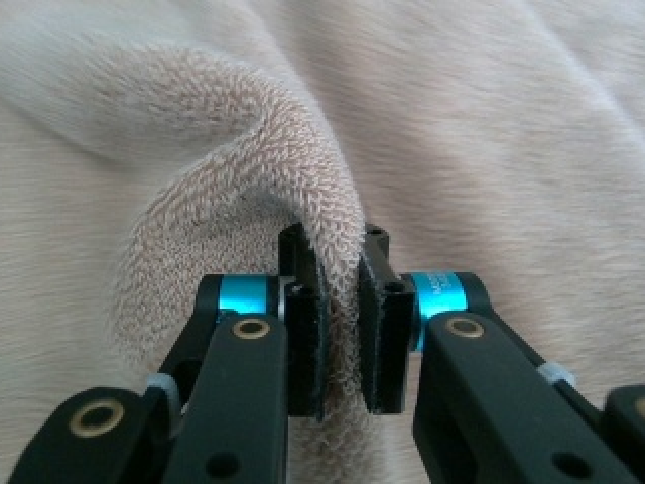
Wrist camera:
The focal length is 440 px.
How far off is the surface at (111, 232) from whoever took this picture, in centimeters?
15.7

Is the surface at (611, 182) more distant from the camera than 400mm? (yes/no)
no

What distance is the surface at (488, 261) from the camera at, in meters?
0.160

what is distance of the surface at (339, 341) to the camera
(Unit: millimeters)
94

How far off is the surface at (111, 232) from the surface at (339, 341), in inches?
4.2

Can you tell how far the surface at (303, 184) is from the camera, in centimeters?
10.1

